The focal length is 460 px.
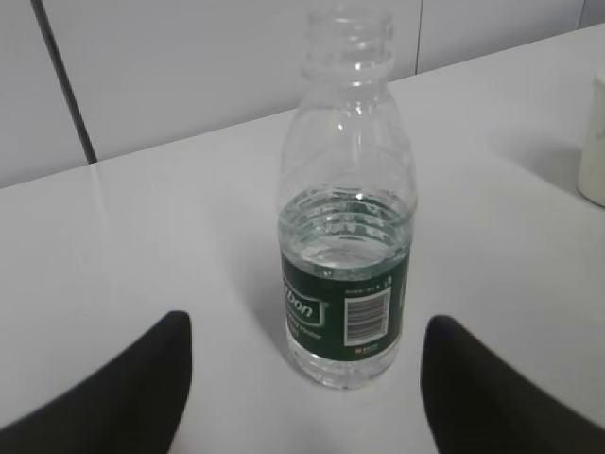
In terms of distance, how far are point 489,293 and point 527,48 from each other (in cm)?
51.6

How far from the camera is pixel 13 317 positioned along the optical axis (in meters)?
0.29

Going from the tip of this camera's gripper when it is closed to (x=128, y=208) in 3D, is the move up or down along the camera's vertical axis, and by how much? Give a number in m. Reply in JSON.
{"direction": "up", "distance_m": 0.038}

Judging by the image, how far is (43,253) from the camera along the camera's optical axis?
13.24 inches

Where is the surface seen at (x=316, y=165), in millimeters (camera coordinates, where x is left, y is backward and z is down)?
(-5, -187, -18)

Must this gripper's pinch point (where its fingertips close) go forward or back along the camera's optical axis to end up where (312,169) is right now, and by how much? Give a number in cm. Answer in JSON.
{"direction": "forward", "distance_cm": 6.8}

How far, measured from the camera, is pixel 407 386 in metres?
0.23

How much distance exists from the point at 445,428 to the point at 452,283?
19.6 centimetres

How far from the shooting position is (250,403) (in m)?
0.23

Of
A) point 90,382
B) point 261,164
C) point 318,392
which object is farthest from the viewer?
point 261,164

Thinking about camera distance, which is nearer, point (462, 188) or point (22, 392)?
point (22, 392)

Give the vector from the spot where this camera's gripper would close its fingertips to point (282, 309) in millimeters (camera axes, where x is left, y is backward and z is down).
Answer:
(15, -160, 24)

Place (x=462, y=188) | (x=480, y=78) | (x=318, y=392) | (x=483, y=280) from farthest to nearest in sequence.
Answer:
(x=480, y=78) → (x=462, y=188) → (x=483, y=280) → (x=318, y=392)

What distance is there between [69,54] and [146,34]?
0.07 m

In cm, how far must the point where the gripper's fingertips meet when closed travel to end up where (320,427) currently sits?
11.7

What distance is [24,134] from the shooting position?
41.4 cm

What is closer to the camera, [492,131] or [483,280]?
[483,280]

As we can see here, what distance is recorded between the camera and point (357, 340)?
0.679 feet

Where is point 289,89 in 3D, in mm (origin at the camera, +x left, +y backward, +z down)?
(15, -525, -138)

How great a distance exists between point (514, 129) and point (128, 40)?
1.216 feet

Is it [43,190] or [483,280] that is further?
[43,190]

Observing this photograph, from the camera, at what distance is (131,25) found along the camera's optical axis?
0.41 metres

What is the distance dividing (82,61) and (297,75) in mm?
219

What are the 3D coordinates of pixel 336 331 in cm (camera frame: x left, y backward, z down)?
(-1.5, -20.3, 5.2)

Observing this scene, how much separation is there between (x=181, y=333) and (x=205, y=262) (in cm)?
21.6

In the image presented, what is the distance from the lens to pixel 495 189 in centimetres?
37.2

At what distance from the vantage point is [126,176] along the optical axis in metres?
0.42
